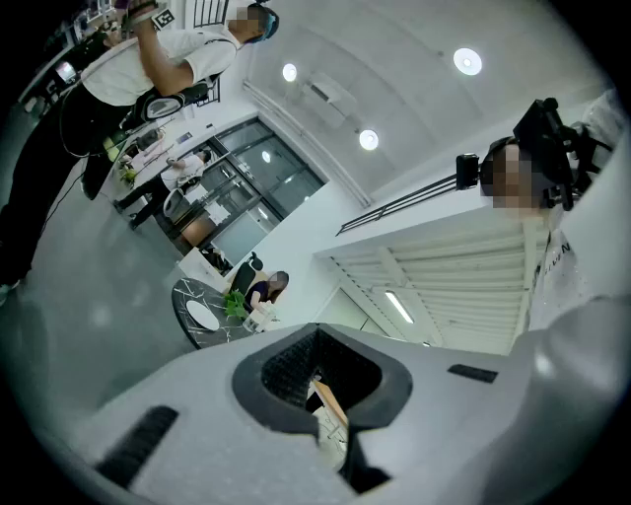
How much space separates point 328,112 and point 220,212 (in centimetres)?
405.3

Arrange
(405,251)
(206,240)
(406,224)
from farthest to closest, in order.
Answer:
(206,240) > (405,251) > (406,224)

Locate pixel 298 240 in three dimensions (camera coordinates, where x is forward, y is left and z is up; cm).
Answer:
(377.2, 46.5, 29.8)

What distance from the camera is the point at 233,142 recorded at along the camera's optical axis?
3.62m

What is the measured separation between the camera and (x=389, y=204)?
2.86 m

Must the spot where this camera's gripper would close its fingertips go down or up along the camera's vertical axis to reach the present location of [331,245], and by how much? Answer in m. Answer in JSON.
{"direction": "up", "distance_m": 0.204}

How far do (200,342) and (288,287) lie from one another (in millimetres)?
3283

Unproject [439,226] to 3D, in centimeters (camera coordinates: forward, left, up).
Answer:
(126.5, -125.8, 26.1)

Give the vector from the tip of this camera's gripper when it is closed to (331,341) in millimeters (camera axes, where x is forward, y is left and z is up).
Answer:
(-24, -2, -4)

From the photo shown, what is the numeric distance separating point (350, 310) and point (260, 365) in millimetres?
4701

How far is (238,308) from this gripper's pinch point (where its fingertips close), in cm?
89.9

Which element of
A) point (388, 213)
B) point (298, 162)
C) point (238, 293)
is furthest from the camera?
point (298, 162)

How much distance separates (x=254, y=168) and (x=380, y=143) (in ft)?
11.63

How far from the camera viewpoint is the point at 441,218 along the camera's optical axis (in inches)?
47.55

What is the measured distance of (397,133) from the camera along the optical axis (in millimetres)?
2763

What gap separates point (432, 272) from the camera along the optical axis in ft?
6.72

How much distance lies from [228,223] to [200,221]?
2.385 feet

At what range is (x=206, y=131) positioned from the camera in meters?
2.94

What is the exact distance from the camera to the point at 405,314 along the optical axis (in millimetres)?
2722

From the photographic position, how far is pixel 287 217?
12.235ft

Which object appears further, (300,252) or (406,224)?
(300,252)

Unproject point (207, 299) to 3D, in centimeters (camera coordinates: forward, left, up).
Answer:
(64.4, 55.6, -24.4)

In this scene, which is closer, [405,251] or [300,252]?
[405,251]

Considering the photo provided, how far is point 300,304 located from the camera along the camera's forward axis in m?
3.61

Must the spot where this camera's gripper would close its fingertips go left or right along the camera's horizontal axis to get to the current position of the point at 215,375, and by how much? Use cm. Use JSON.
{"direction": "left", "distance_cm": 5.0}

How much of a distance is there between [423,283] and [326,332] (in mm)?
3027

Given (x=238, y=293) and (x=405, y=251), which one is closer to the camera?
(x=238, y=293)
